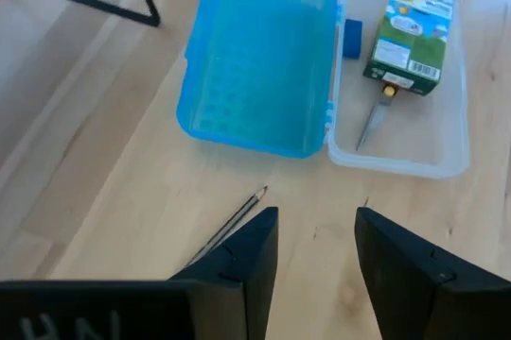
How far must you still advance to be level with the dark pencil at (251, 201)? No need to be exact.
In the gripper's forward direction, the gap from the tips to the dark pencil at (251, 201) measures 16 centimetres.
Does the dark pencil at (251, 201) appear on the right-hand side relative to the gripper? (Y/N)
N
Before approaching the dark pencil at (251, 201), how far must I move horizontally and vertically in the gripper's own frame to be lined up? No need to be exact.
To line the gripper up with the dark pencil at (251, 201) in its own frame, it should move 5 centimetres left and 7 centimetres down.
